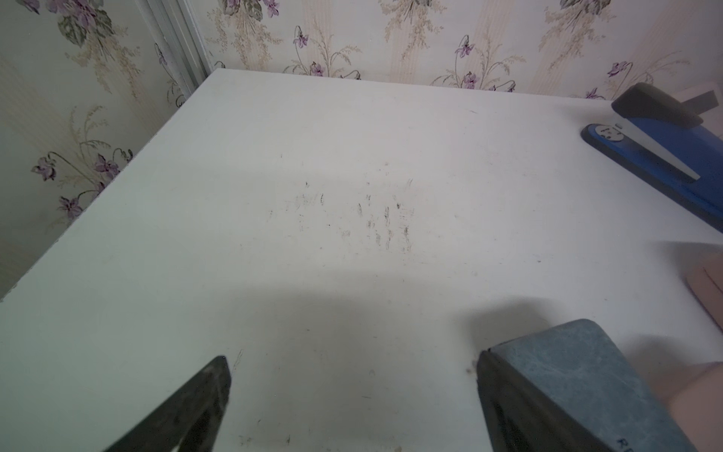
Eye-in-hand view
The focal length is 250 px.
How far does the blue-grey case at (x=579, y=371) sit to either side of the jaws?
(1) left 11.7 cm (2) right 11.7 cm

2

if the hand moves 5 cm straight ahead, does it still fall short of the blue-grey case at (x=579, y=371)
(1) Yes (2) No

2

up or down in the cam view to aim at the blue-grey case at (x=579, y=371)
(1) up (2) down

2

